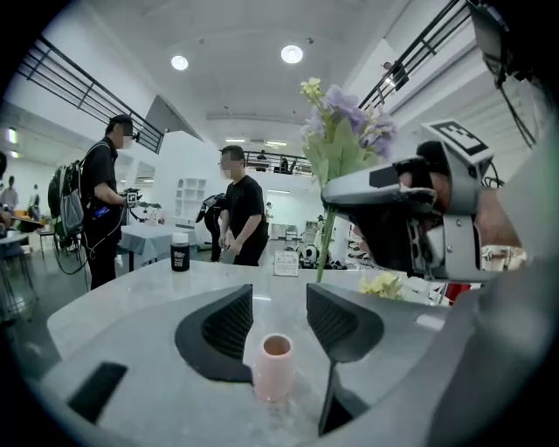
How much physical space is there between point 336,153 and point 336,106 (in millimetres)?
62

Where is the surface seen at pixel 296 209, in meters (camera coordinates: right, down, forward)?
(0.772, -0.438, 5.945)

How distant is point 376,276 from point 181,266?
3.234 ft

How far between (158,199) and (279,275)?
4497 millimetres

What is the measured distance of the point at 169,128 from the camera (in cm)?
362.1

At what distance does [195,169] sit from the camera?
3.33 m

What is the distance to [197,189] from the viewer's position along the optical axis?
3302 millimetres

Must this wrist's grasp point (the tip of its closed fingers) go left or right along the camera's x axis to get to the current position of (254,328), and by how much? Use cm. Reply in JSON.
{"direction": "left", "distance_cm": 6.8}

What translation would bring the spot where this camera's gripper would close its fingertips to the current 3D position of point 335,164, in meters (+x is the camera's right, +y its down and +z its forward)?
(0.060, -0.120, 0.035)

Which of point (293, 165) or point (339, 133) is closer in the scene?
point (339, 133)

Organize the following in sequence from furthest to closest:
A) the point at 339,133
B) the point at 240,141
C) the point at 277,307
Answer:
the point at 240,141 > the point at 277,307 > the point at 339,133

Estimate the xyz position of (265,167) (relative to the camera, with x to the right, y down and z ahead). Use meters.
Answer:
(-0.628, -2.286, 5.507)

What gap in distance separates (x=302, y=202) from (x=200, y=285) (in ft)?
19.24

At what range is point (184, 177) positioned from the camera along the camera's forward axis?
3.26 meters

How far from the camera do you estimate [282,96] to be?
417.7 centimetres

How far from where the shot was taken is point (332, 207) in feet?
0.48

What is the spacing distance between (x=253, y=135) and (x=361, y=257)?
7860 mm

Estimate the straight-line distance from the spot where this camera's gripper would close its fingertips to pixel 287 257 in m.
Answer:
0.53

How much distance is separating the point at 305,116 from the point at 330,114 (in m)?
7.01

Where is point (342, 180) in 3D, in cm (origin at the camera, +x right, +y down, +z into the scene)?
(6.3, -4.0, 12.2)

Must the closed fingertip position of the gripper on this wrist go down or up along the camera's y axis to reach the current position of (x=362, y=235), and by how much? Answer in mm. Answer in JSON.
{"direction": "up", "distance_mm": 35}

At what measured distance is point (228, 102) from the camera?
14.561 ft

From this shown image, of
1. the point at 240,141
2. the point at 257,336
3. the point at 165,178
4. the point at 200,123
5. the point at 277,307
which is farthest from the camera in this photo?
the point at 240,141

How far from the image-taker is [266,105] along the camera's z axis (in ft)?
15.40

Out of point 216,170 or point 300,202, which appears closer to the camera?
point 216,170

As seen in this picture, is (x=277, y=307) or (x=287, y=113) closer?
(x=277, y=307)

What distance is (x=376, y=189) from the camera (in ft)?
0.33
